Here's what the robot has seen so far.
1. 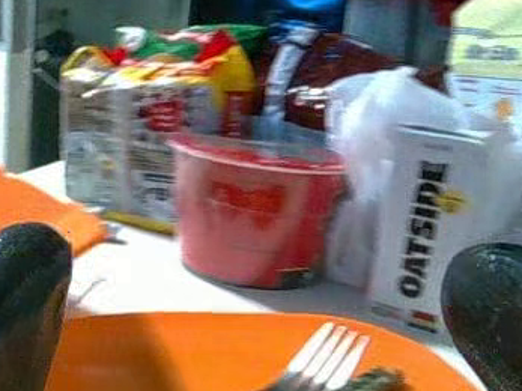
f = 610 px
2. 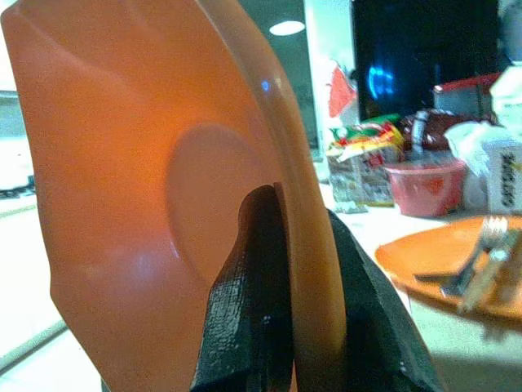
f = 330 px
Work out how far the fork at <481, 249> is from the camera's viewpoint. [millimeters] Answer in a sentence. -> Its depth is about 368 millimeters.
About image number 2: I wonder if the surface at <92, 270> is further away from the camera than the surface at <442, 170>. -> no
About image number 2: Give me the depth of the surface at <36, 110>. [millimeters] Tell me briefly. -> About 163 millimeters from the camera.
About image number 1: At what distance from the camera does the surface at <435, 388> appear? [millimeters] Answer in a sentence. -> It's roughly 257 millimeters from the lens.
